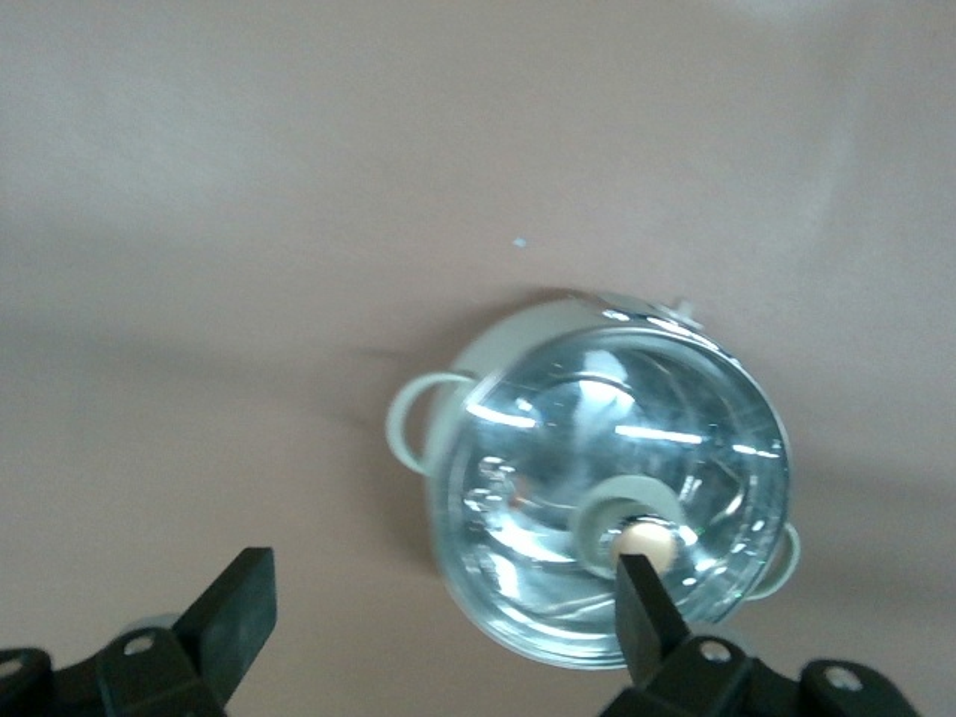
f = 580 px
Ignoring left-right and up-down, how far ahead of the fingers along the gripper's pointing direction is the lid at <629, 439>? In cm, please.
The lid at <629, 439>: 27.6 cm.
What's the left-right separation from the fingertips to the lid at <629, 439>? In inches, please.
From here, 4.8 in right.
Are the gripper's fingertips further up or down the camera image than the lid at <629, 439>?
In the camera image, the gripper's fingertips appear further down.
